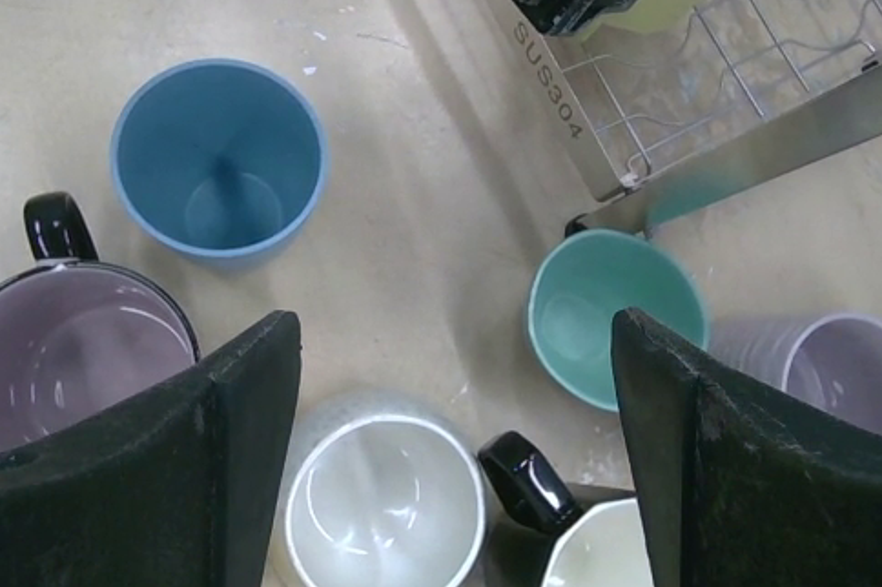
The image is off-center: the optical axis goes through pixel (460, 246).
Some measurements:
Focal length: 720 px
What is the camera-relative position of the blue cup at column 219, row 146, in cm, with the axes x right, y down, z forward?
(-11.6, -4.8, 34.4)
